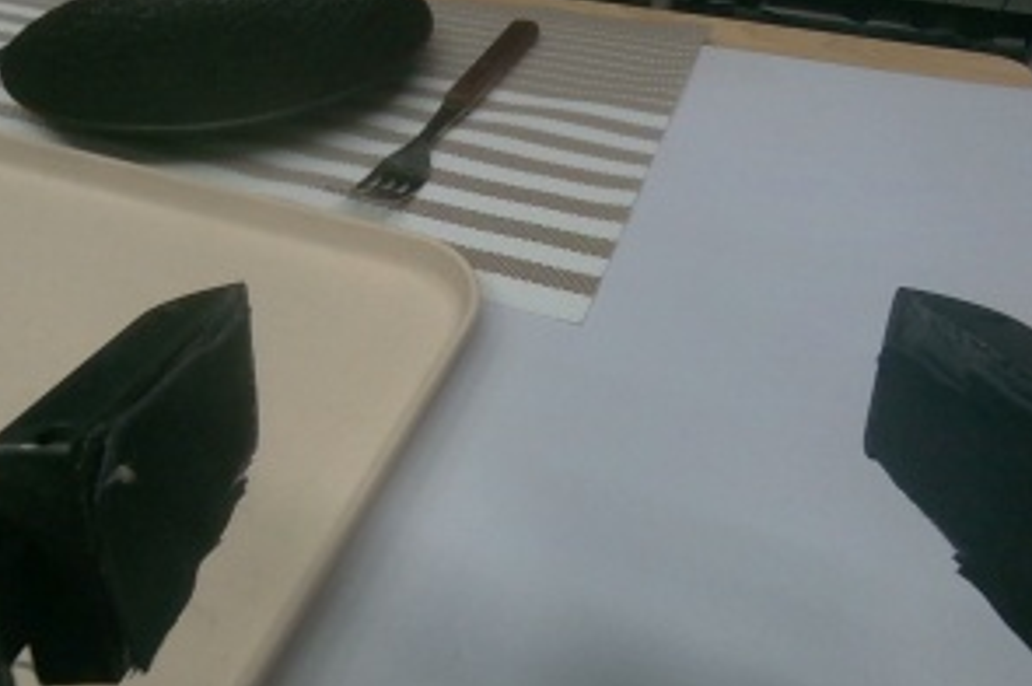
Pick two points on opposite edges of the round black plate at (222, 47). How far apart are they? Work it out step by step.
True span ≈ 20.4 cm
Opposite edges: (5, 76), (431, 16)
Span in pixels = √((431 - 5)² + (76 - 16)²) = 430 px
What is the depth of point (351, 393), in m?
0.226
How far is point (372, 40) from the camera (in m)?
0.394
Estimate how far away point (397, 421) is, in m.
0.205
